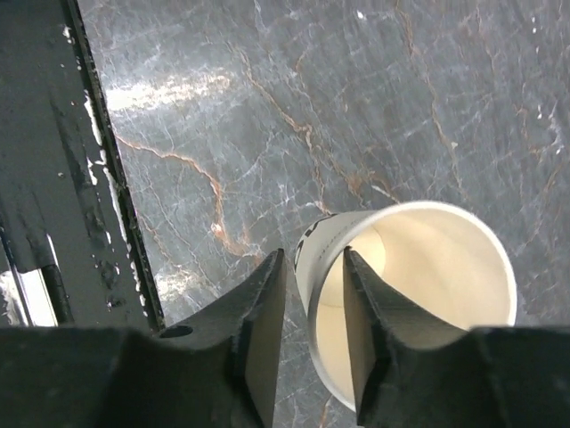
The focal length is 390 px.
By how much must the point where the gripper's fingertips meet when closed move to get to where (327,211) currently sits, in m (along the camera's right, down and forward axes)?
(0.017, -0.019, 0.101)

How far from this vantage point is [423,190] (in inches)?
10.19

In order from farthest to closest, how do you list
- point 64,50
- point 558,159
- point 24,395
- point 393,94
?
point 558,159 → point 393,94 → point 64,50 → point 24,395

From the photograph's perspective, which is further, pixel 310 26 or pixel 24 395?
pixel 310 26

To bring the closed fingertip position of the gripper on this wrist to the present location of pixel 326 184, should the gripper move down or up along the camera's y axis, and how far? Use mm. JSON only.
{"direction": "up", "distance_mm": 37}

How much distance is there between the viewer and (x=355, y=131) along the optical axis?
0.811ft

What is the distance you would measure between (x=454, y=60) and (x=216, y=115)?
164mm

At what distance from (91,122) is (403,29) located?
0.199 metres

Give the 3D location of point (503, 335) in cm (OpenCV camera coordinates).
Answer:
(1.9, 1.1, 3.2)

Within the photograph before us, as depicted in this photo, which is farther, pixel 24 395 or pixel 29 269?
pixel 29 269

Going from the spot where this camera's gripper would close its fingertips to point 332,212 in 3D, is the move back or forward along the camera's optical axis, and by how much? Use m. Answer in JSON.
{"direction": "forward", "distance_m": 0.101}

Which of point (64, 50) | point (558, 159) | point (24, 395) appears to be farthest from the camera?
point (558, 159)

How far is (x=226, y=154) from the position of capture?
0.776 feet

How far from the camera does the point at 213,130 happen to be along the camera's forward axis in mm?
234

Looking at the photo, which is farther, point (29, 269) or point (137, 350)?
point (29, 269)

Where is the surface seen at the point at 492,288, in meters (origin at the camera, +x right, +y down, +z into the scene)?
(0.091, 0.032, 0.160)

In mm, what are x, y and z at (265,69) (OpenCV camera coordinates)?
(-11, -87, 235)

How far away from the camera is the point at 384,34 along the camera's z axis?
0.801ft

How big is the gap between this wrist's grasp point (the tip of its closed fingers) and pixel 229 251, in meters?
0.104

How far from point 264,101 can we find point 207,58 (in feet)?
0.131

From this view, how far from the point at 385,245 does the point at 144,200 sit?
0.148 m

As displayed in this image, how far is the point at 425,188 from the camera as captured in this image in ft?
0.849

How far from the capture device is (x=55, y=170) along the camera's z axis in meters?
0.223

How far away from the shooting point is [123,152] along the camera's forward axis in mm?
228

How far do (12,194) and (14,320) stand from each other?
0.227ft

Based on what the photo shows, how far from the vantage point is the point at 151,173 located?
231 mm

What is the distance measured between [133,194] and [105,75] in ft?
0.222
